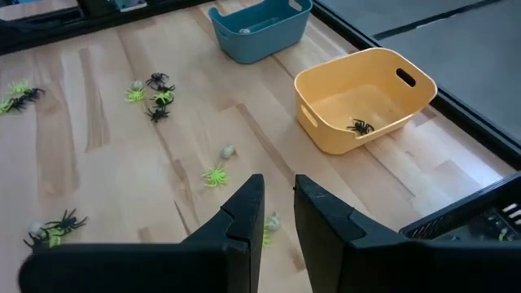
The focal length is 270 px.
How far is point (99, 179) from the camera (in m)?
0.300
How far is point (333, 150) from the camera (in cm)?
30.5
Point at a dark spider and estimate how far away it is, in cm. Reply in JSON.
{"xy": [362, 127], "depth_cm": 33.6}
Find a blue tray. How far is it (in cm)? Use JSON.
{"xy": [250, 39], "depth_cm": 37.6}
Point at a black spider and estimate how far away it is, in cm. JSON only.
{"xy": [159, 114], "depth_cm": 35.9}
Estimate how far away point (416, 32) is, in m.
1.946
